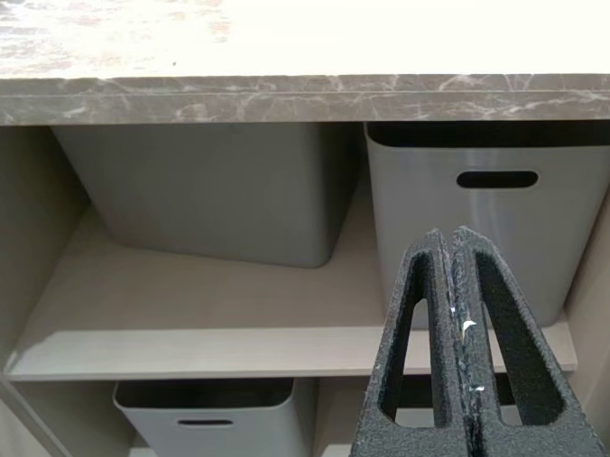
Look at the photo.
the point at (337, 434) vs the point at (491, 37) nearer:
point at (491, 37)
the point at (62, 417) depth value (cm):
91
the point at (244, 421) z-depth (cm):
86
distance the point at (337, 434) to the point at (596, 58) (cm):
89
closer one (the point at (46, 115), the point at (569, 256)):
point at (46, 115)
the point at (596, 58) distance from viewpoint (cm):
39
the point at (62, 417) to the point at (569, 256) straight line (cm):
75
